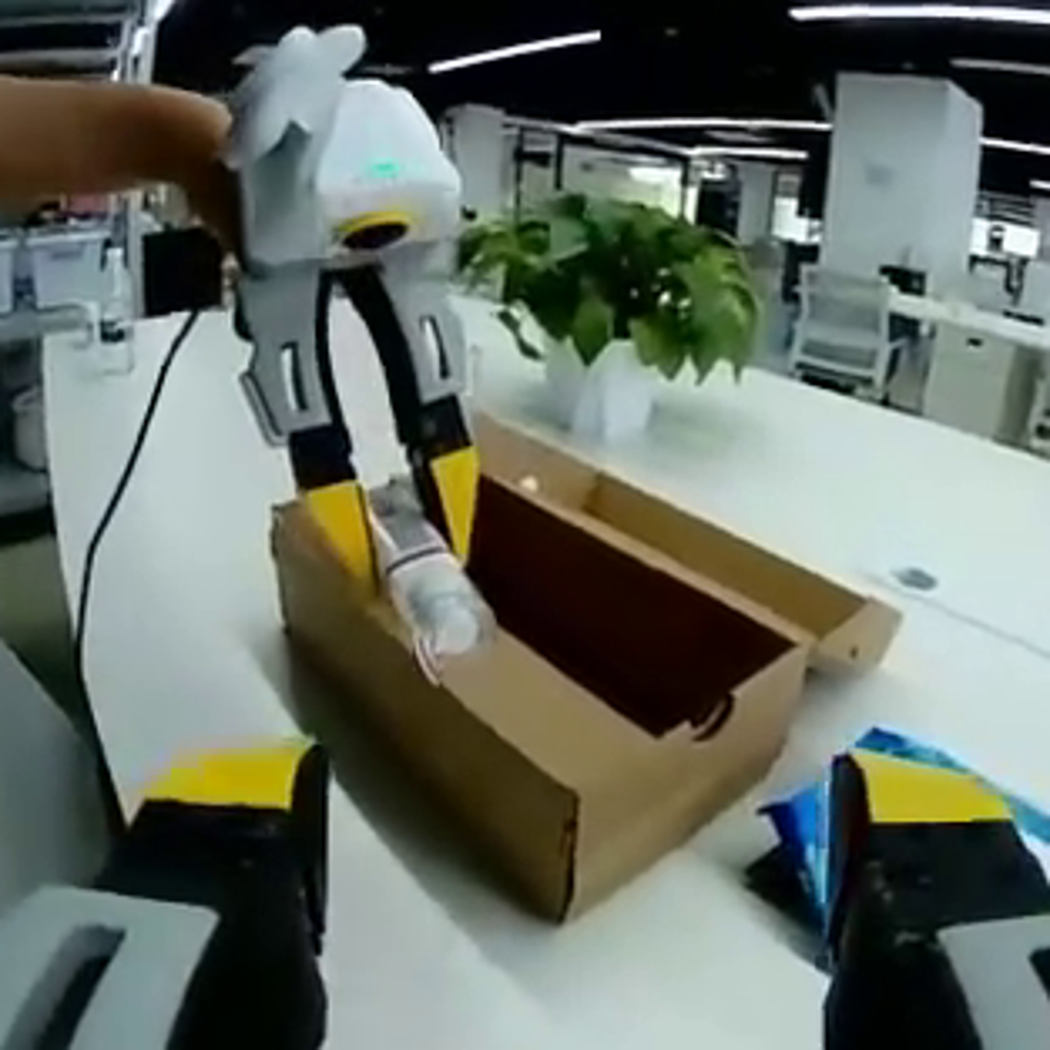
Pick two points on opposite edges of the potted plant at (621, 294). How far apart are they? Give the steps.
True size: about 24.2 cm
Opposite edges: (564, 196), (669, 376)
Apparent size = sqrt((669 - 564)^2 + (376 - 196)^2) = 208 px
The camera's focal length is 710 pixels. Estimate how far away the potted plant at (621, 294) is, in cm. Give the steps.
Depth = focal length * true size / apparent size = 710 * 24.2 / 208 = 82.6 cm
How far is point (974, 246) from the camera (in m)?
5.601
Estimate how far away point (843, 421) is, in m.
1.062
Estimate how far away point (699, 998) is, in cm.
21.5
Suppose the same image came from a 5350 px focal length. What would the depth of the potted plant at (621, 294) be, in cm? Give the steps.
Depth = focal length * true size / apparent size = 5350 * 24.2 / 208 = 622.5 cm
